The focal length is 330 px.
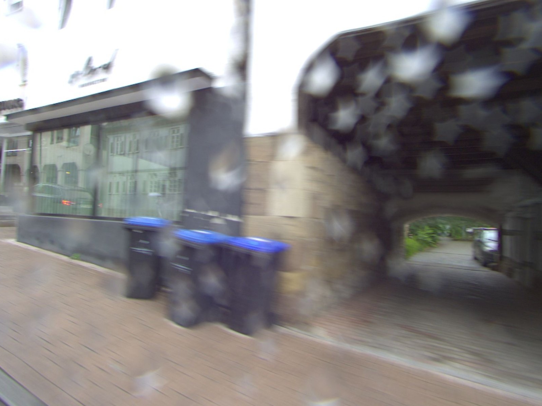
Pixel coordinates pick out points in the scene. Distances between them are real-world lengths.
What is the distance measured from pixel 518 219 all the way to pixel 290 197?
9.90 metres

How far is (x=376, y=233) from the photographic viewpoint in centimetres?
920

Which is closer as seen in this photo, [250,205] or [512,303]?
[250,205]

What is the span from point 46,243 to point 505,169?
13.3m

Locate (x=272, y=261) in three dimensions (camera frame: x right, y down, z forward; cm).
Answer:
(1, 64, 380)

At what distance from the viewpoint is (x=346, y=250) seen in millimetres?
6381

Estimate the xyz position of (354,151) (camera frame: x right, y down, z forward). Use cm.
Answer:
(221, -132, 909)

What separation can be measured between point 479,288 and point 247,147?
810cm

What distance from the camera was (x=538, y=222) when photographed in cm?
877

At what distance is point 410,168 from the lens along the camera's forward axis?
11.8 metres

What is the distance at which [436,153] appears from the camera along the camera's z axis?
30.1 feet

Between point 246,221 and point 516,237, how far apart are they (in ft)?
34.1

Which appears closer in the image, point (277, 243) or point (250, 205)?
point (277, 243)

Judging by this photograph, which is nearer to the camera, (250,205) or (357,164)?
(250,205)

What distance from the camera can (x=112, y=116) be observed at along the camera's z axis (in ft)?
19.4

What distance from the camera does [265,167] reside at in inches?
177

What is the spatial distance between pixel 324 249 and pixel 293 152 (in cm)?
165

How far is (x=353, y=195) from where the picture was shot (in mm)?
7028

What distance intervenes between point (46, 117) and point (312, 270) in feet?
19.9

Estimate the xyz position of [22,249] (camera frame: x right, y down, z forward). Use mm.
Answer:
(-4912, 890, 6340)

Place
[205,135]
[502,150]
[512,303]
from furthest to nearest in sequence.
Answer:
[502,150]
[512,303]
[205,135]

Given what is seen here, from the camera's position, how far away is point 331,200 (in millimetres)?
5587

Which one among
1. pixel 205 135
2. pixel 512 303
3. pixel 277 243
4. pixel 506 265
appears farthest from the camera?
pixel 506 265
